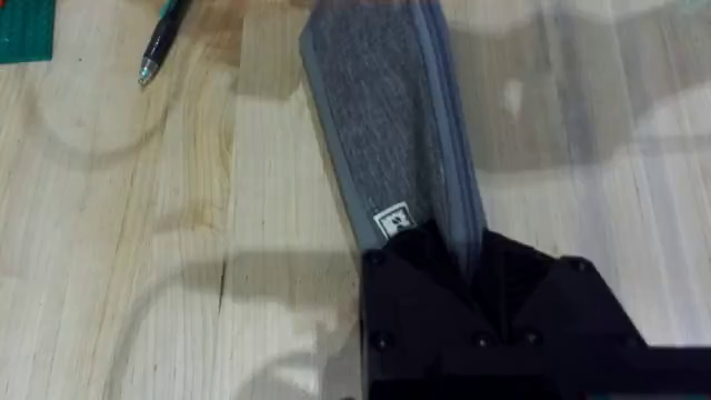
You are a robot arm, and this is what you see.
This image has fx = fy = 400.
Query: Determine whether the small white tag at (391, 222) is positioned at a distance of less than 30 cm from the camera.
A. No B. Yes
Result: B
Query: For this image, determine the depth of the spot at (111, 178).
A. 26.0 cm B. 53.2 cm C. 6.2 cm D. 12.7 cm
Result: A
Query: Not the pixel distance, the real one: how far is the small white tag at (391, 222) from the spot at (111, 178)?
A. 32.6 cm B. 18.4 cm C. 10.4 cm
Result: B
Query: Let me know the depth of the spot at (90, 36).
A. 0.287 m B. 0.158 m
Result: A
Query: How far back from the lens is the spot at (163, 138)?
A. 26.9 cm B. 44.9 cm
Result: A
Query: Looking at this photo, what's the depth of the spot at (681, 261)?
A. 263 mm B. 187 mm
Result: A
